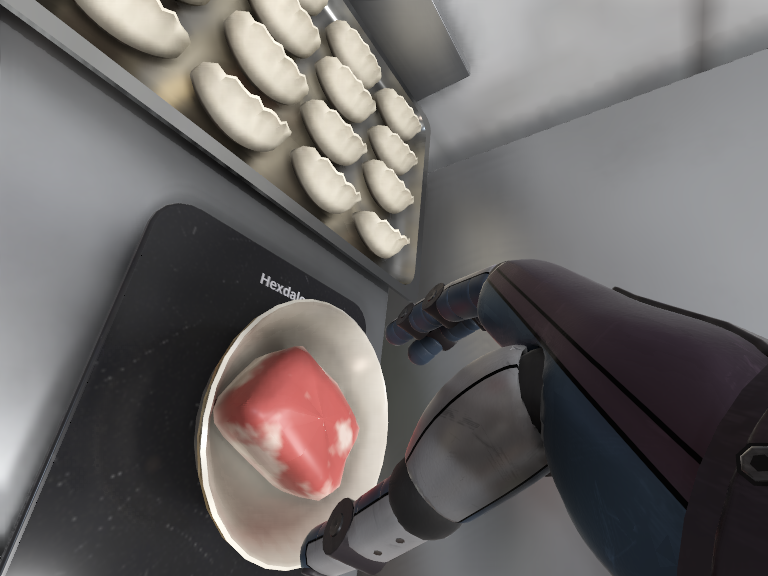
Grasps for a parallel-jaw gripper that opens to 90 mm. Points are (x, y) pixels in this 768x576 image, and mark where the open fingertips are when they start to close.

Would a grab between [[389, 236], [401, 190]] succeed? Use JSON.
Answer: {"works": false, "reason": "blocked"}

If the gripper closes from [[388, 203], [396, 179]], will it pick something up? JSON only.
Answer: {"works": true}

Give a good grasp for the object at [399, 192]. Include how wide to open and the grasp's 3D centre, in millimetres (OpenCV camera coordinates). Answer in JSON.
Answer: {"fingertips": [[386, 214], [395, 165]], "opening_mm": 61, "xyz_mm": [7, -93, 365]}

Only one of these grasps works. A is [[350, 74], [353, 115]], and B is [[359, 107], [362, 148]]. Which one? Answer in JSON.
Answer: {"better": "A", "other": "finger_hits_object"}

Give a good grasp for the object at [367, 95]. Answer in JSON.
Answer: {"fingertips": [[340, 109], [356, 74]]}

